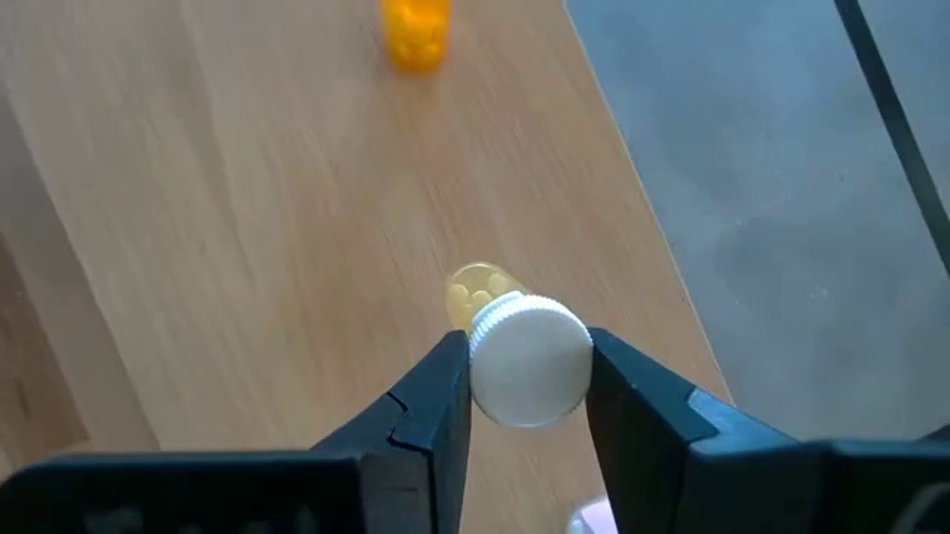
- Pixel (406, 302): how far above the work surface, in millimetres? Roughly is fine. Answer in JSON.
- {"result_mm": 0}
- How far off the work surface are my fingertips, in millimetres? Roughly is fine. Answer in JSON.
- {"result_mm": 67}
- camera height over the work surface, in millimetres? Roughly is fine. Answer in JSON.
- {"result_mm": 174}
